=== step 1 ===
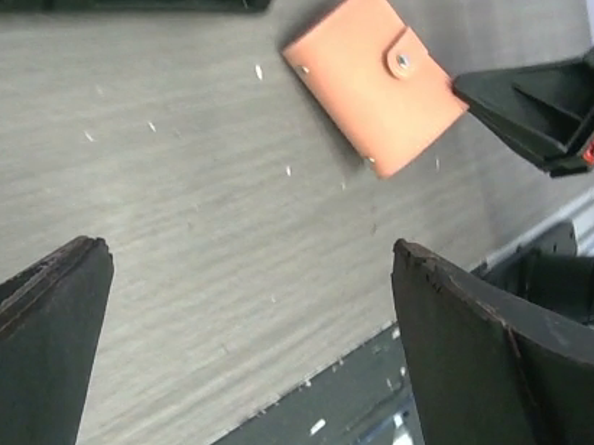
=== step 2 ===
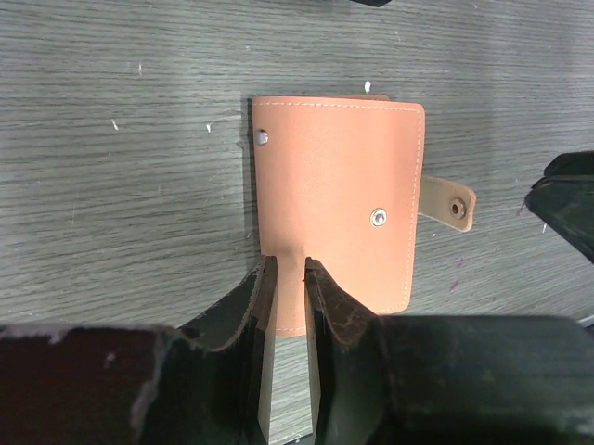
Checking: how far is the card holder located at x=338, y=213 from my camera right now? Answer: 16.1 cm
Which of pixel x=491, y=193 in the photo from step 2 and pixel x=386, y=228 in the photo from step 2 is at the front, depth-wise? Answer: Pixel x=386, y=228 in the photo from step 2
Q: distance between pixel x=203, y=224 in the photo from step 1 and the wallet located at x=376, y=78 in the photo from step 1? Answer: 14.3 cm
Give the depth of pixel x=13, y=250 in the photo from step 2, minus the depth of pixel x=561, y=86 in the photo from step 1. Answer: -24.2 cm
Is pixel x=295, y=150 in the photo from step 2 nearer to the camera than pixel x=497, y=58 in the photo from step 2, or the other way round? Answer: Pixel x=295, y=150 in the photo from step 2
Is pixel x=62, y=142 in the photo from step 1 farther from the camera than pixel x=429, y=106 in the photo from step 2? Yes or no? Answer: Yes
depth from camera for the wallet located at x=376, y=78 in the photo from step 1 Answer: 35.3 cm
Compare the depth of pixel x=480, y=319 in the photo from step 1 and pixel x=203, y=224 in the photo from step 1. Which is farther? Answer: Pixel x=203, y=224 in the photo from step 1
